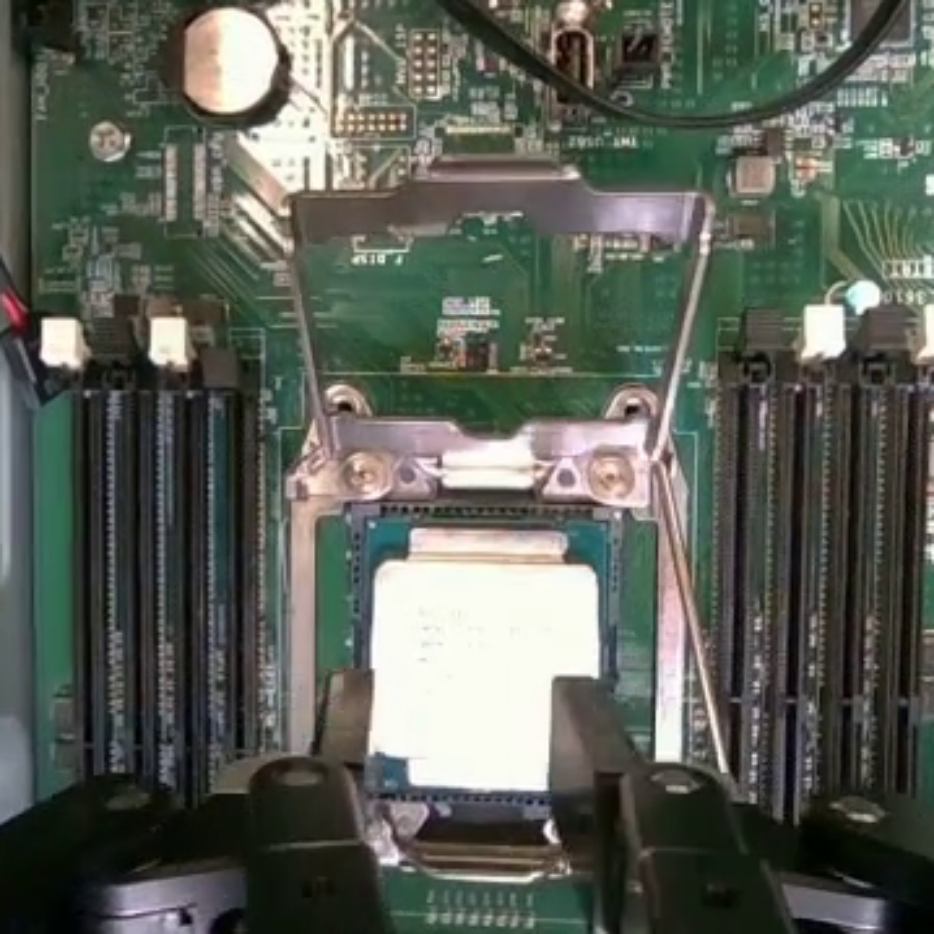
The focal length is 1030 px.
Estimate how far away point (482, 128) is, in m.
0.195
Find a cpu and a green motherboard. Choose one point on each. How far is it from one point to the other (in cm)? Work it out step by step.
Cpu: at (477, 654), depth ≈ 19.1 cm
Green motherboard: at (852, 133), depth ≈ 18.9 cm
Difference across the image ≈ 11.9 cm
Depth difference = 19.1 − 18.9 = 0.2 cm
Straight-line distance = √(difference across the image² + depth difference²) = √(11.9² + 0.2²) = 11.9 cm
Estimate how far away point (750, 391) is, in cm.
18.9
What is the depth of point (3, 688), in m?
0.199
